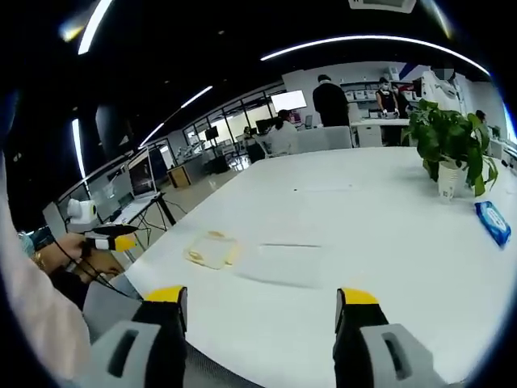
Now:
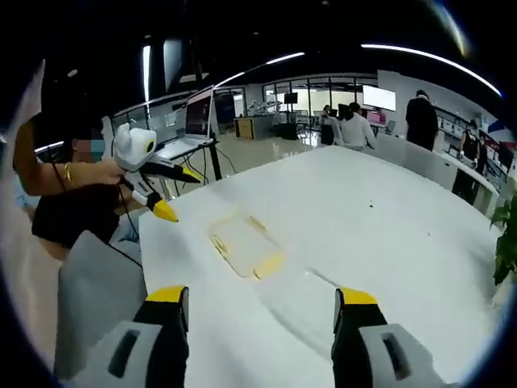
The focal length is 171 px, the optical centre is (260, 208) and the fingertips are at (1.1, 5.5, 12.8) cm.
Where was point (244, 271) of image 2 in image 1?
[218, 265]
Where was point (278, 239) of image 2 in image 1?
[234, 237]
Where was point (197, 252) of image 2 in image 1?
[180, 271]
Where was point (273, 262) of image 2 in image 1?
[236, 250]
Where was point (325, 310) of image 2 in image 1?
[286, 261]
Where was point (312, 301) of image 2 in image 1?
[273, 260]
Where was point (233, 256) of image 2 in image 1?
[207, 260]
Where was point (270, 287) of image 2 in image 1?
[240, 265]
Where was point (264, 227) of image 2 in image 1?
[221, 234]
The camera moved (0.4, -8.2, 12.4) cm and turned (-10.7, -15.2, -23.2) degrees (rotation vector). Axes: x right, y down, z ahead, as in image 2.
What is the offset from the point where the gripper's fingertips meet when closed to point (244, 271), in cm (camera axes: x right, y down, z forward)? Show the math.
In image 1: (218, 265)
Lens distortion: small
With the camera's turn undone = (218, 265) rotated by (10.7, 15.2, 23.2) degrees = (252, 220)
Parallax in y = 220 - 271 = -51 px
Pixels from centre = 220 - 208 = 12 px
Depth = (focal length * move down - pixels from centre * move ahead) / parallax = (171 * (-8.2) - 12 * 12.4) / (-51) = (-1402.2 - 148.8) / (-51) = -1551 / (-51) = 30.4 cm
Right of the camera: about -2.9 cm
Down from the camera: about 11.8 cm
Offset = (right, down, depth) - fingertips = (-2.9, 11.8, 30.4) - (1.1, 5.5, 12.8) = (-4.0, 6.3, 17.6) cm
Between the fingers? no
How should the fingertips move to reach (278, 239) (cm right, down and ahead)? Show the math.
In image 1: (234, 237)
Lens distortion: small
With the camera's turn undone = (234, 237) rotated by (10.7, 15.2, 23.2) degrees = (276, 202)
Parallax in y = 202 - 239 = -37 px
Pixels from centre = 202 - 208 = -6 px
Depth = (focal length * move down - pixels from centre * move ahead) / parallax = (171 * (-8.2) - (-6) * 12.4) / (-37) = (-1402.2 - (-74.4)) / (-37) = -1327.8 / (-37) = 35.9 cm
Right of the camera: about 3.9 cm
Down from the camera: about 6.7 cm
Offset = (right, down, depth) - fingertips = (3.9, 6.7, 35.9) - (1.1, 5.5, 12.8) = (2.8, 1.2, 23.1) cm
Between the fingers? no
